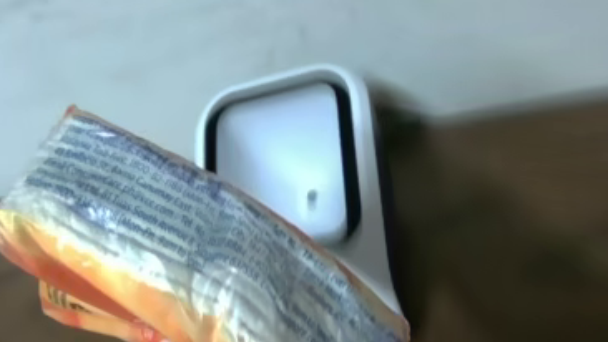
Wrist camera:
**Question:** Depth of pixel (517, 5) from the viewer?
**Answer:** approximately 0.266 m

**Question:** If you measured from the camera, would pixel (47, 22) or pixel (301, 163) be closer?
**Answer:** pixel (301, 163)

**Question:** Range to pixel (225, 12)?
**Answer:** approximately 0.289 m

